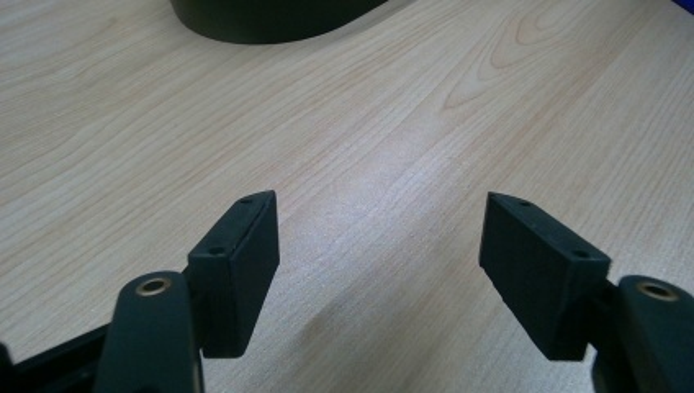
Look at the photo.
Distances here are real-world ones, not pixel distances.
I'm wondering how far the point at (609, 162) is from the point at (653, 144). Round it. Spell it out.
=> Three centimetres
I'm wondering how far the point at (285, 20) is from the point at (4, 171). Round it. Spell it out.
=> Sixteen centimetres
I'm wondering how far the point at (82, 180) is from the point at (395, 302). Round it. Spell it out.
=> Fifteen centimetres
I want to know how far the point at (609, 162) is from the camera. Round it. Spell it out.
=> Sixteen centimetres
Quick one: the point at (285, 20) nearer the lens than the point at (395, 302)? (Y/N)
=> N
Of the point at (256, 361) and the point at (4, 171), which has the smaller depth?
=> The point at (256, 361)
The point at (82, 180) — depth? Round it. Spell it out.
=> Sixteen centimetres
Looking at this photo, what's the depth of the point at (653, 144)? Round it. Spell it out.
=> Sixteen centimetres
